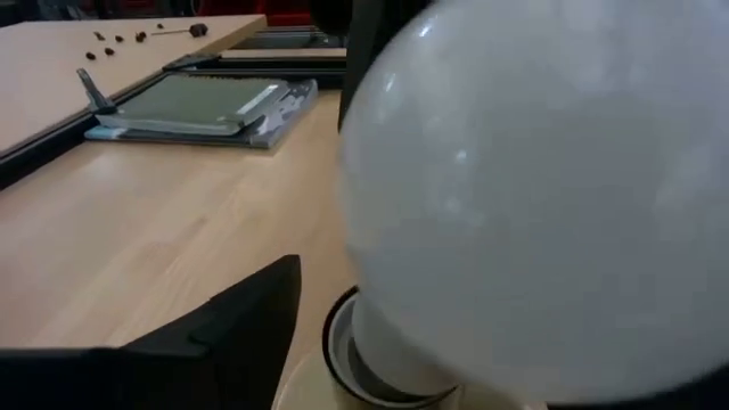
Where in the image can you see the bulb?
(535, 181)

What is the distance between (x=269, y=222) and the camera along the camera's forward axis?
0.854ft

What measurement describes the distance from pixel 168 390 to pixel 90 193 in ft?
1.094

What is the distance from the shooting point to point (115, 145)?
0.375 m

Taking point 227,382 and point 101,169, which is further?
point 101,169

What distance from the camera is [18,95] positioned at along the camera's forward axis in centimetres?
52.0

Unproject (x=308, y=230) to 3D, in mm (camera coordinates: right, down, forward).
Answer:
(-40, 15, 251)

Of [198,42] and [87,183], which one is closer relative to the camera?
[87,183]

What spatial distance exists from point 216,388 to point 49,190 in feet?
1.176

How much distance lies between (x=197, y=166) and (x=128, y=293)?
14.5 cm

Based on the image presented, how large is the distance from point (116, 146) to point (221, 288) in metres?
0.259

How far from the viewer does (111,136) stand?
38.0 cm

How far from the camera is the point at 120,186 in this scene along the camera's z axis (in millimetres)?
312

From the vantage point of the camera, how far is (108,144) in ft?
1.242

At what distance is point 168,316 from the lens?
20.2 cm

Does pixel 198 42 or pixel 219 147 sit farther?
pixel 198 42

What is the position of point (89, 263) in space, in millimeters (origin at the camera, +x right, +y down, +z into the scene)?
(-182, 36, 239)

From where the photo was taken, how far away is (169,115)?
384 millimetres
